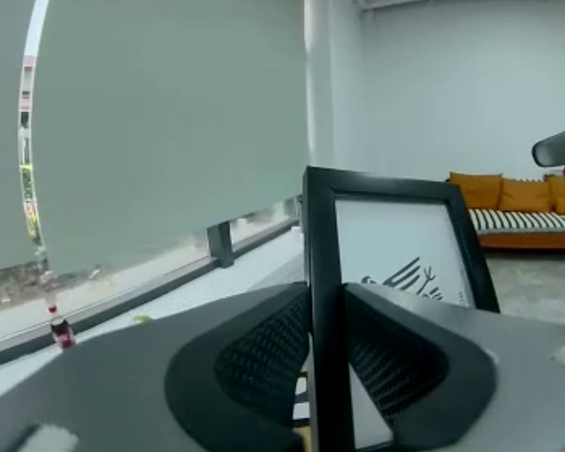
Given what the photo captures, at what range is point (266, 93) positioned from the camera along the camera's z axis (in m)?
1.411

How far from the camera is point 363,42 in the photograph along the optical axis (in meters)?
2.196

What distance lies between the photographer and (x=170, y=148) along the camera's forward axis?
1009 millimetres

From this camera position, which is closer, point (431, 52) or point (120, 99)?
point (120, 99)

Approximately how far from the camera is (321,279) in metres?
0.130

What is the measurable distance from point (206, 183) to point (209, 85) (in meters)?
0.494

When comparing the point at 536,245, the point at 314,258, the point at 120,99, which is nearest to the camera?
the point at 314,258

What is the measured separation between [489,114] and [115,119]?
298.0cm

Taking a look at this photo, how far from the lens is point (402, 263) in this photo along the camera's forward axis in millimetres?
134

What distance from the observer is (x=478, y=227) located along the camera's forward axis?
162.9 cm

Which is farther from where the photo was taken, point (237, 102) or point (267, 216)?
point (267, 216)

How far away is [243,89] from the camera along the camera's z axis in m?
1.262

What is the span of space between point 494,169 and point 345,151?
1621mm

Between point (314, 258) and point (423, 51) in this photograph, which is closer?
point (314, 258)

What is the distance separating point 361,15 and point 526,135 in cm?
236.4

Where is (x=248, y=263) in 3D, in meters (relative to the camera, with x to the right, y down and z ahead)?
(-0.202, 0.222, 1.493)

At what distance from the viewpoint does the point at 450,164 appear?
6.942 ft

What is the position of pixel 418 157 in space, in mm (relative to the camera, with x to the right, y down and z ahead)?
(1469, -700, 2295)

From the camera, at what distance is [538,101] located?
54.77 inches

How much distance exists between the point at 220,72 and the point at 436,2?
262.2cm

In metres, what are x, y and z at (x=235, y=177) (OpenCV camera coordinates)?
(-0.263, -0.261, 1.339)

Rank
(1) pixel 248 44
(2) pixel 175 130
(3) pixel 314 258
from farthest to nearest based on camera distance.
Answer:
(1) pixel 248 44 → (2) pixel 175 130 → (3) pixel 314 258

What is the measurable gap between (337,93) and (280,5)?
833 mm
